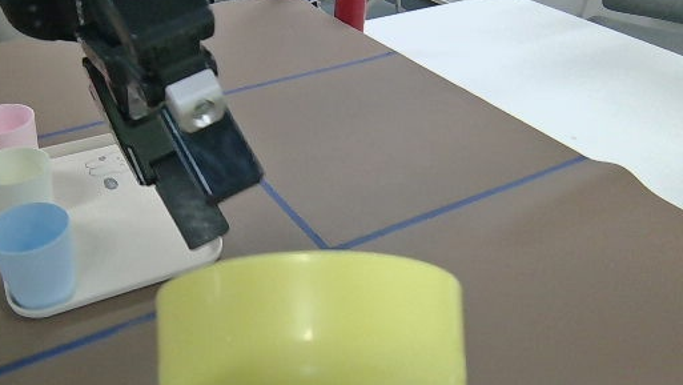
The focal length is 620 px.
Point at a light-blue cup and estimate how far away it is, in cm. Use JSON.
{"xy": [27, 240], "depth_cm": 60.2}
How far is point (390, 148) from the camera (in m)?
0.832
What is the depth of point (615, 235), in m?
0.677
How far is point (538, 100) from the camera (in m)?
1.157
